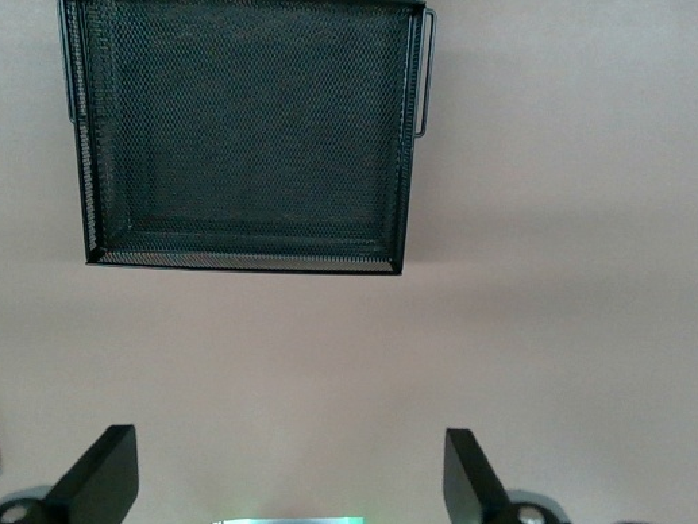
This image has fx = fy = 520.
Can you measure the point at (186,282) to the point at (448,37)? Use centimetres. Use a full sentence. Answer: Measured point to point, the point at (186,282) and the point at (448,37) are 37.0 cm apart.
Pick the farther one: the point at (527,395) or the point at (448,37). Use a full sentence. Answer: Of the point at (527,395) and the point at (448,37), the more remote from the camera is the point at (527,395).
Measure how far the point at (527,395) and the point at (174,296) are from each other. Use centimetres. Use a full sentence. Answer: The direct distance between the point at (527,395) and the point at (174,296) works out to 43.0 cm.
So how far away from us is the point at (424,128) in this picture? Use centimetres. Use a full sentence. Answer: Relative to the camera, the point at (424,128) sits at a depth of 49.9 cm.
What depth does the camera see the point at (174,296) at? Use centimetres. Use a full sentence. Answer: In this image, the depth of the point at (174,296) is roughly 56.8 cm.
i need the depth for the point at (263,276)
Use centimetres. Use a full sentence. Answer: The z-distance from the camera to the point at (263,276) is 56.8 cm.
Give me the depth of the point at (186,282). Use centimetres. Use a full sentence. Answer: The image puts the point at (186,282) at a depth of 56.4 cm.
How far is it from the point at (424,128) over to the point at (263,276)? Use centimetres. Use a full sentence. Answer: The distance from the point at (424,128) to the point at (263,276) is 22.8 cm.
